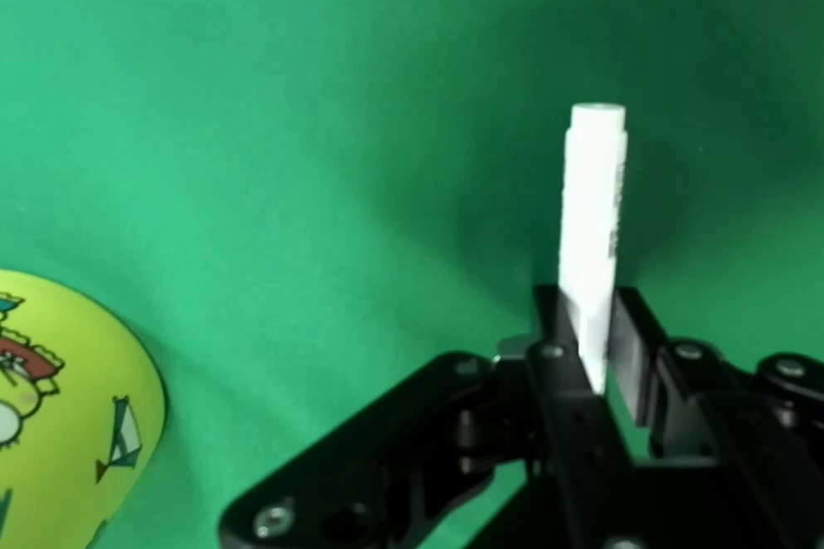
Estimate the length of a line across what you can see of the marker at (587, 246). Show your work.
Actual span ~ 1.4 cm
Opposite edges: (560, 245), (615, 249)
Span in the image = sqrt((615 - 560)**2 + (249 - 245)**2) = 55 px
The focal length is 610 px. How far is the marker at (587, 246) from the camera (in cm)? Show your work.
Distance = focal length * actual span / span in the image = 610 * 1.4 / 55 = 15.5 cm
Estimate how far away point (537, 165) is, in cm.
16.6
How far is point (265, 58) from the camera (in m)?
0.152
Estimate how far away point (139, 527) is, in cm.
21.1
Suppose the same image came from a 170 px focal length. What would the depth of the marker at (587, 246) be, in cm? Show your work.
Distance = focal length * actual span / span in the image = 170 * 1.4 / 55 = 4.3 cm
